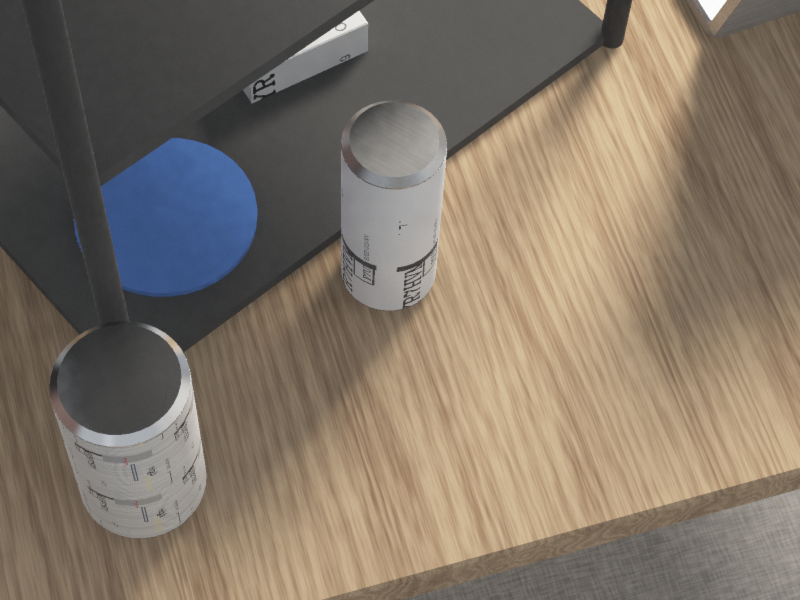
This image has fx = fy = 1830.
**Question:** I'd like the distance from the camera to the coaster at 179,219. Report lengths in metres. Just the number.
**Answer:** 1.029

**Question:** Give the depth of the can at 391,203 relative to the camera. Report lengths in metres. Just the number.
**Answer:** 0.916

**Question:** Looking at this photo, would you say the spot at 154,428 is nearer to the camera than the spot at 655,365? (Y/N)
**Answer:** Y.

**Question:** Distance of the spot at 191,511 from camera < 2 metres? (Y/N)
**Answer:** Y.

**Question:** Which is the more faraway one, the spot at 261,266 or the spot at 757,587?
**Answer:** spot at 757,587

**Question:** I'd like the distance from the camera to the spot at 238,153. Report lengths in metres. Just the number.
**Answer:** 1.056

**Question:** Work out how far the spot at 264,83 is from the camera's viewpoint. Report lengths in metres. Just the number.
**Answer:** 1.063

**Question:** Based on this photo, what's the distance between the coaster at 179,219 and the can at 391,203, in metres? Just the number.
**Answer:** 0.164

